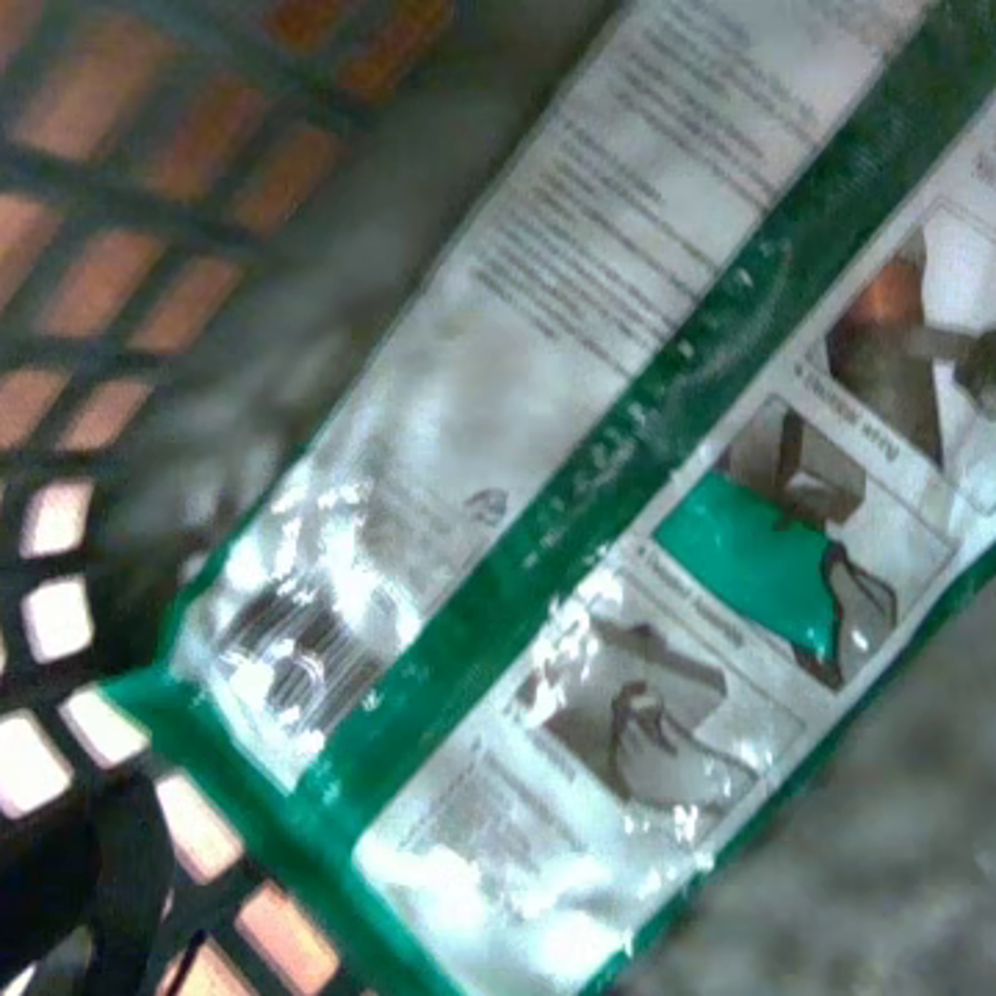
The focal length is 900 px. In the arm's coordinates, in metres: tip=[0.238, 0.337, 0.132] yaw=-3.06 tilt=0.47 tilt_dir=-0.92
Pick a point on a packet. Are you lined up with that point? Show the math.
Packet: at (878, 239)
Spot straight below the gripper: (733, 637)
Gap right in the image: about 0.027 m
Gap up in the image: about 0.079 m
Image right, in the arm's axes = (cos(yaw), sin(yaw)) = (cos(-3.06), sin(-3.06)) = (-0.997, -0.082)
Image up, in the arm's axes = (-sin(yaw), cos(yaw)) = (0.082, -0.997)
Move = gap right * image right + gap up * image up = 0.027 * (-0.997, -0.082) + 0.079 * (0.082, -0.997) = (-0.020, -0.081) m
Target = tip + move = (0.238, 0.337) + (-0.020, -0.081) = (0.218, 0.256) m
Distance to move = sqrt((-0.020)^2 + (-0.081)^2) = 0.083 m
Lined up (within 0.02 m)? 0.083 >= 0.02, so no
